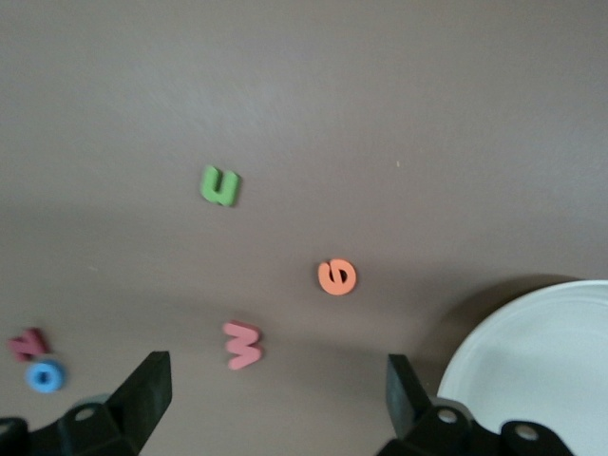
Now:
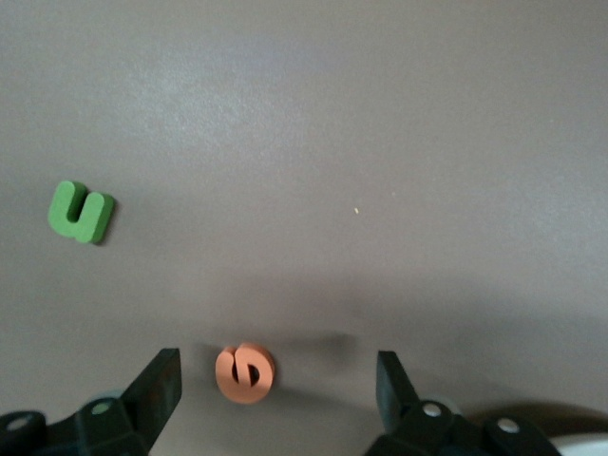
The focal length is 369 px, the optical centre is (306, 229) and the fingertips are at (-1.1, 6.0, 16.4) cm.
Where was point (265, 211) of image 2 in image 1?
[338, 172]
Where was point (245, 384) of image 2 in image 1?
[338, 281]
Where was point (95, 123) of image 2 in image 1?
[222, 127]
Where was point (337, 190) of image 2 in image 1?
[384, 152]
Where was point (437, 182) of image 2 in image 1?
[449, 139]
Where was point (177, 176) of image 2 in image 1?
[279, 156]
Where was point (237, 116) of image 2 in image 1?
[313, 112]
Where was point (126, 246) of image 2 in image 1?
[251, 207]
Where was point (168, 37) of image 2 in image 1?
[262, 65]
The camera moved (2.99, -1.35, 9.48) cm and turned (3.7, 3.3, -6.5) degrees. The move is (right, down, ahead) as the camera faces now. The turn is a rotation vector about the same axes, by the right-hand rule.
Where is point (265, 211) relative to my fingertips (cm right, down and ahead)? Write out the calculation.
Same point in image 1: (338, 172)
Lens distortion: small
Corrected for the turn = (338, 172) rotated by (-3.7, -3.3, 6.5) degrees = (321, 199)
Shift in x = 321 - 265 = 56 px
Pixels from centre = 321 - 306 = 15 px
Depth = (focal length * move right - pixels from centre * move ahead) / shift = (369 * 2.99 - 15 * 9.48) / 56 = (1103.31 - 142.2) / 56 = 961.11 / 56 = 17.2 cm
Right of the camera = (x - centre x) * depth / focal length = (265 - 306) * 17.2 / 369 = -1.9 cm
Down from the camera = (y - centre y) * depth / focal length = (211 - 229) * 17.2 / 369 = -0.8 cm
Offset = (right, down, depth) - fingertips = (-1.9, -0.8, 17.2) - (-1.1, 6.0, 16.4) = (-0.8, -6.8, 0.8) cm
Between the fingers? no
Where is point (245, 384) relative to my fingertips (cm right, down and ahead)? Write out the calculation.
Same point in image 1: (338, 281)
Lens distortion: small
Corrected for the turn = (338, 281) rotated by (-3.7, -3.3, 6.5) degrees = (309, 307)
Shift in y = 307 - 384 = -77 px
Pixels from centre = 307 - 229 = 78 px
Depth = (focal length * move down - pixels from centre * move ahead) / shift = (369 * (-1.35) - 78 * 9.48) / (-77) = (-498.15 - 739.44) / (-77) = -1237.59 / (-77) = 16.1 cm
Right of the camera = (x - centre x) * depth / focal length = (245 - 306) * 16.1 / 369 = -2.7 cm
Down from the camera = (y - centre y) * depth / focal length = (384 - 229) * 16.1 / 369 = 6.8 cm
Offset = (right, down, depth) - fingertips = (-2.7, 6.8, 16.1) - (-1.1, 6.0, 16.4) = (-1.6, 0.8, -0.3) cm
Between the fingers? yes
